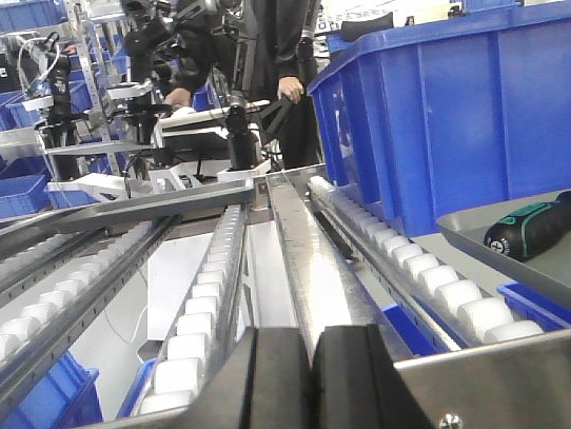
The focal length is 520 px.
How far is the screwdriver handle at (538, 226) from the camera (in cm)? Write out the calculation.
Real size ~ 3.0 cm
Edges: (529, 206), (549, 247)
Size in pixels = sqrt((549 - 529)**2 + (247 - 206)**2) = 46 px
Distance from the camera = focal length * real size / size in pixels = 520 * 3.0 / 46 = 33.9 cm
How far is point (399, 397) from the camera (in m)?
0.088
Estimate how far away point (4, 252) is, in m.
0.865
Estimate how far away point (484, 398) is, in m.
0.187
